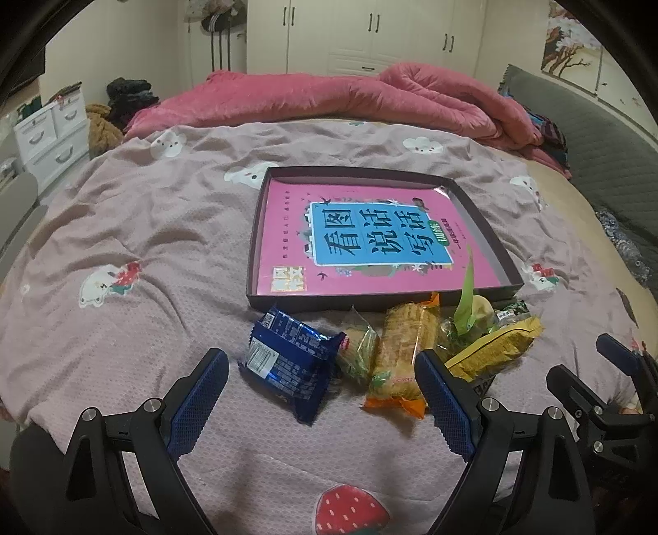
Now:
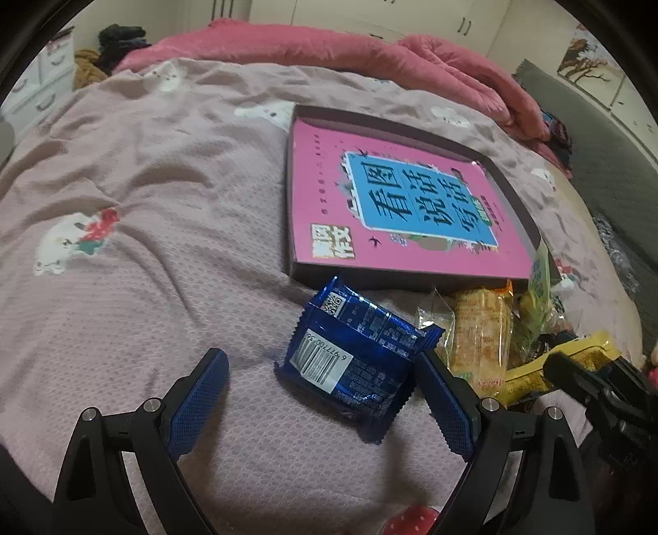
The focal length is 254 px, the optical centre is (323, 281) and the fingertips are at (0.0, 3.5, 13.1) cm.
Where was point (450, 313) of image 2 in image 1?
[366, 324]
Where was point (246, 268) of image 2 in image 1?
[221, 301]
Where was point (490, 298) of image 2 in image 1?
[412, 311]
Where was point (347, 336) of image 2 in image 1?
[275, 341]
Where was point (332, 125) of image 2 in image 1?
[301, 180]
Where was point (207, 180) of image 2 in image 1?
[203, 239]
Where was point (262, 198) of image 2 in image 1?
[239, 250]
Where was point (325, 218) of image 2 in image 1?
[284, 262]
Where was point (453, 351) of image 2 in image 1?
[375, 355]
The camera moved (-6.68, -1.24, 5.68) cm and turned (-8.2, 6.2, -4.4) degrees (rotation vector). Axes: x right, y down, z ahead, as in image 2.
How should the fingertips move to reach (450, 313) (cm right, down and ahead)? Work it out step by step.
Same point in image 1: (366, 324)
Lens distortion: too large to triangulate
Depth by eye ~ 13.9 cm
Right of the camera ~ 7.6 cm
Down from the camera ~ 1.9 cm
From the fingertips = (right, down, depth) - fingertips = (7.6, 1.9, 13.9) - (0.0, 3.5, 13.1) = (7.6, -1.6, 0.8) cm
Between the fingers? no
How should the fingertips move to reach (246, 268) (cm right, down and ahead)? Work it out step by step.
Same point in image 1: (221, 301)
Lens distortion: too large to triangulate
Depth by eye ~ 14.3 cm
Right of the camera ~ -4.5 cm
Down from the camera ~ -0.8 cm
From the fingertips = (right, down, depth) - fingertips = (-4.5, -0.8, 14.3) - (0.0, 3.5, 13.1) = (-4.5, -4.3, 1.2) cm
Between the fingers? no
